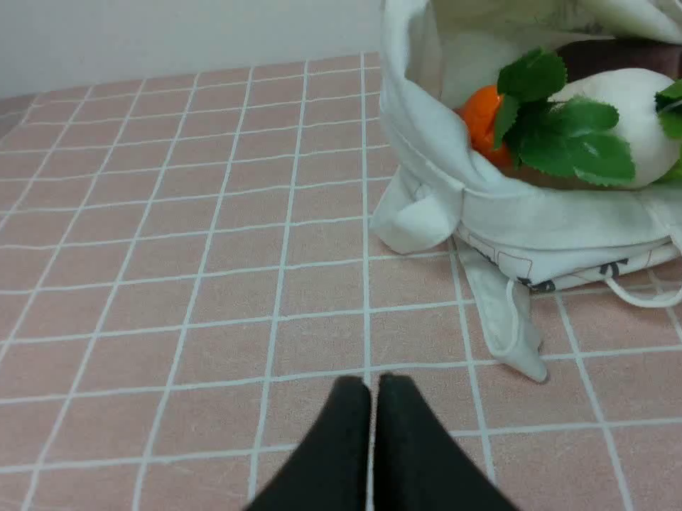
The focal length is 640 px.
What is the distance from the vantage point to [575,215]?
0.901 ft

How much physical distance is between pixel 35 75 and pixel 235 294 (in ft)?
1.14

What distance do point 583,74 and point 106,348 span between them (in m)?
0.29

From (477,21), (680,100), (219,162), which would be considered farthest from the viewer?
(219,162)

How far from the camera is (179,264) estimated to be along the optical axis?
376 millimetres

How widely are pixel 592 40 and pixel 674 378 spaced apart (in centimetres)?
19.2

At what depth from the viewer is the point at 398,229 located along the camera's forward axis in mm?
324

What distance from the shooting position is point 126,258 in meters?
0.39

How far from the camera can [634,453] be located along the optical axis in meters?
0.25

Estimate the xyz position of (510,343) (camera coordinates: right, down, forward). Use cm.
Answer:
(7.5, 3.9, 28.2)

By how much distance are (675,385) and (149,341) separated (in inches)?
9.80

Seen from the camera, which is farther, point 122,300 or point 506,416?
point 122,300

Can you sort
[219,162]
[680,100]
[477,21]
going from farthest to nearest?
[219,162] > [477,21] > [680,100]

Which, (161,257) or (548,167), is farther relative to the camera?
(161,257)

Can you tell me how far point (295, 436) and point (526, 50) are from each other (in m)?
0.25

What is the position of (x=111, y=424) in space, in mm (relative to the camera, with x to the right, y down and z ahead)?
(-104, 78, 297)

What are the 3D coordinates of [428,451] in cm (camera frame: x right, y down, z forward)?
(1.2, 2.7, 8.7)

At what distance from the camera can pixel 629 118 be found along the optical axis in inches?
10.26

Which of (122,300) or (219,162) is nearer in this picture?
(122,300)

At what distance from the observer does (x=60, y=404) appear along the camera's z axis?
30.9 cm

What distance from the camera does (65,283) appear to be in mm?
377

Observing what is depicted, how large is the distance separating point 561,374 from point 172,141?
1.084 ft

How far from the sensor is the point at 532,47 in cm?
37.0
